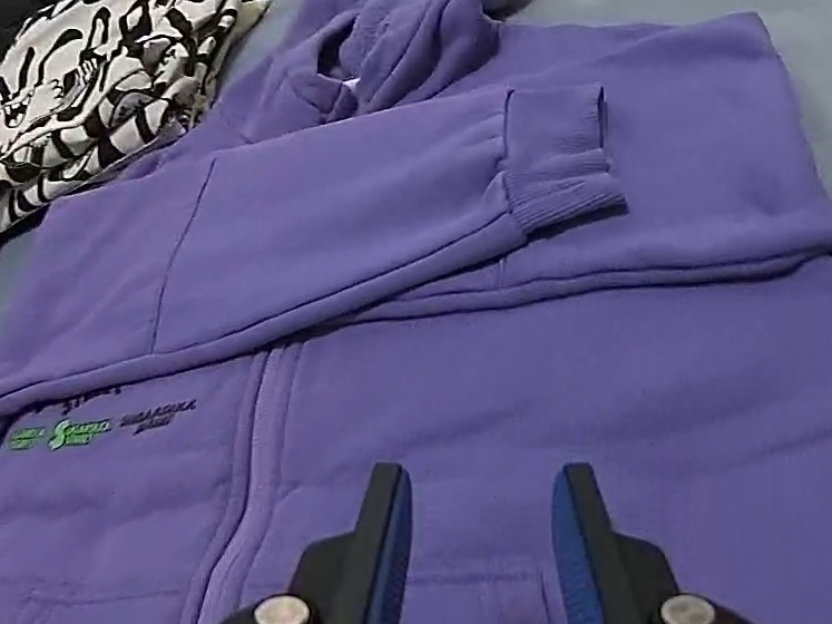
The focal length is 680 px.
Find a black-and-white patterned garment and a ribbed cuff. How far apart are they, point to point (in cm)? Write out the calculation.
Black-and-white patterned garment: at (116, 69), depth ≈ 45.9 cm
Ribbed cuff: at (555, 164), depth ≈ 30.1 cm
Gap in the image plane ≈ 34.3 cm
Depth gap = 45.9 - 30.1 = 15.8 cm
Straight-line distance = sqrt(gap in the image plane^2 + depth gap^2) = sqrt(34.3^2 + 15.8^2) = 37.8 cm
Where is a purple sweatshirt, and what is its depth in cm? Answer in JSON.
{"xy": [542, 250], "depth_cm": 28.3}
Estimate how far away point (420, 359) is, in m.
0.271
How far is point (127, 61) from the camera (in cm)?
45.6
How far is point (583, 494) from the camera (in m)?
0.107
